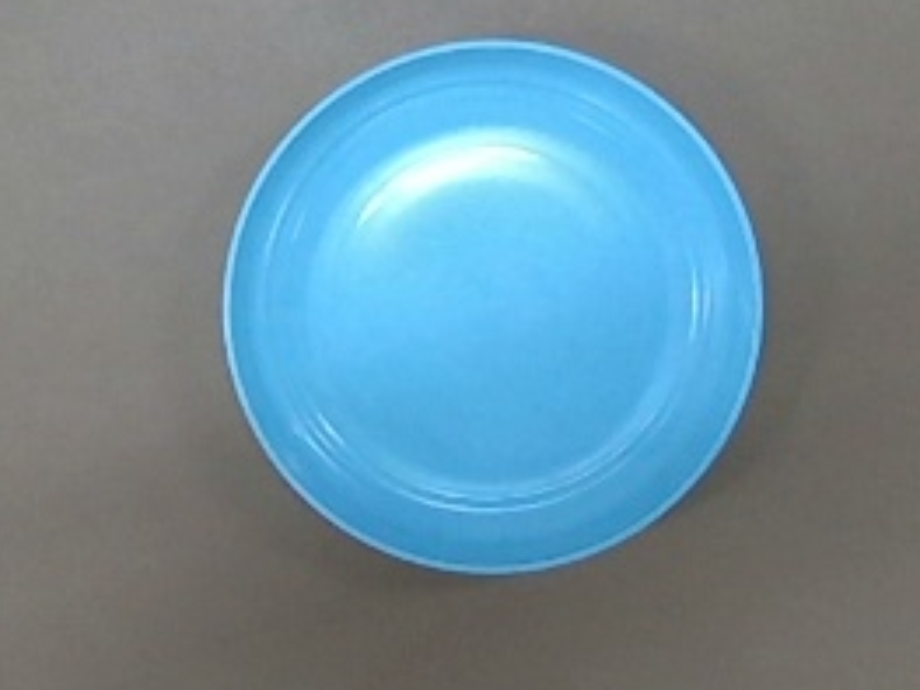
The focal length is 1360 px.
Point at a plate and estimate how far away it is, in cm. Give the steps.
Pixel: (498, 288)
Edge pixels: (225, 308), (760, 308)
Size in pixels = 760 - 225 = 535 px
Real size ≈ 19.8 cm
Distance from the camera = focal length × real size / size in pixels = 1360 × 19.8 / 535 = 50.3 cm
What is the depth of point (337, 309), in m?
0.52
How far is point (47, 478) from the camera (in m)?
0.54
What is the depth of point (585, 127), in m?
0.51
